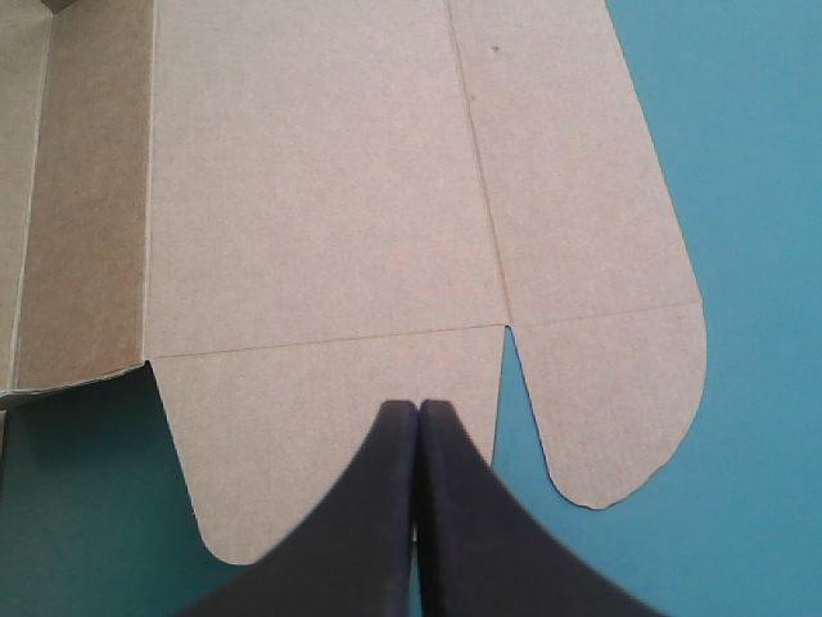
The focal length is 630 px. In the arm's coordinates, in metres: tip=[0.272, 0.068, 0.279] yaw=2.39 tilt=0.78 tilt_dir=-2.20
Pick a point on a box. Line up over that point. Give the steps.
Box: pixel (335, 232)
Where the gripper would land: (456, 512)
Error right in the picture ≈ -0.064 m
Error up in the picture ≈ 0.144 m
Picture right, in the arm's axes = (cos(yaw), sin(yaw)) = (cos(2.39), sin(2.39)) = (-0.731, 0.683)
Picture up, in the arm's axes = (-sin(yaw), cos(yaw)) = (-0.683, -0.731)
Move = error right × picture right + error up × picture up = -0.064 × (-0.731, 0.683) + 0.144 × (-0.683, -0.731) = (-0.052, -0.149) m
Target = tip + move = (0.272, 0.068) + (-0.052, -0.149) = (0.220, -0.081) m
Distance to move = √((-0.052)² + (-0.149)²) = 0.158 m
Lined up before moving (within 0.02 m)? 0.158 ≥ 0.02, so no
